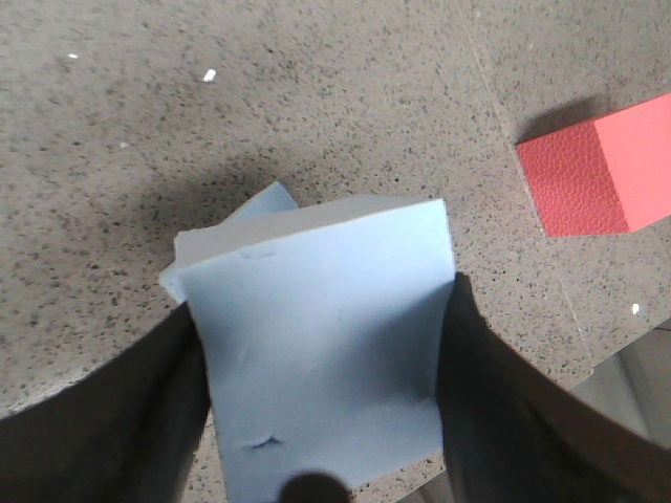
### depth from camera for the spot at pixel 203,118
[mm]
Its depth is about 255 mm.

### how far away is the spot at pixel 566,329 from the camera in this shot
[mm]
About 317 mm.

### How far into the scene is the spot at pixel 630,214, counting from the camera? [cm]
Close to 25.8 cm.

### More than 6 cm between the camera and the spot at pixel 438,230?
yep

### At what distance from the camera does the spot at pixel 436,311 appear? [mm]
Approximately 118 mm.

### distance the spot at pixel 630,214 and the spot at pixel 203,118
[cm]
Just about 21.7 cm.

